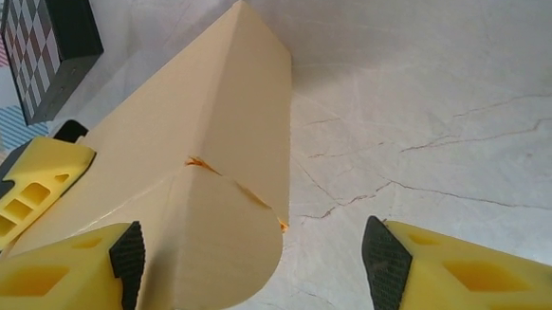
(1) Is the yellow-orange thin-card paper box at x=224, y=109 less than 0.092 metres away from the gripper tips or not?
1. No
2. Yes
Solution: 2. Yes
